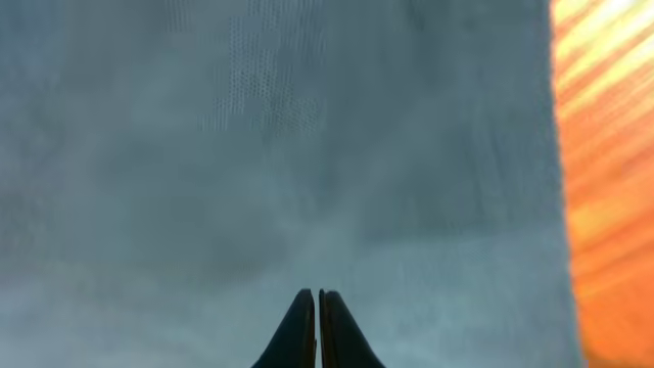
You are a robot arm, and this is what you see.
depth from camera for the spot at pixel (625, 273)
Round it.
12 centimetres
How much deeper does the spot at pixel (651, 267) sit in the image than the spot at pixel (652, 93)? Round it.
2 centimetres
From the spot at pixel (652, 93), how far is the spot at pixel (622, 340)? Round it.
11 centimetres
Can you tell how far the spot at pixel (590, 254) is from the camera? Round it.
12 centimetres
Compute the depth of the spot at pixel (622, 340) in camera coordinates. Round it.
14 centimetres
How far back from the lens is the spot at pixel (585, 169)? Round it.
11 centimetres
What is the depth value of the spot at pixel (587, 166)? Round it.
11 centimetres
